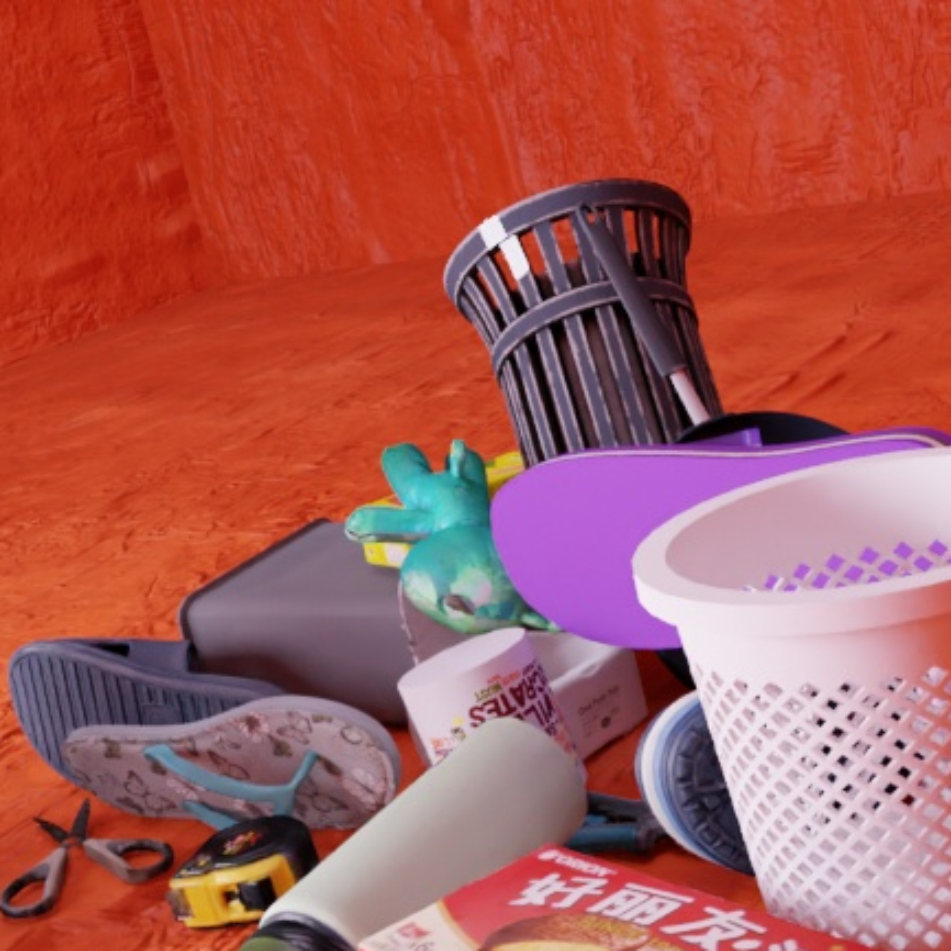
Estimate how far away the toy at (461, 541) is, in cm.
117.4
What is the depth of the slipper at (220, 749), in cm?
117.6
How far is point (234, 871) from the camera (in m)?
1.074
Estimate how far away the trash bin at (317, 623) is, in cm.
138.0
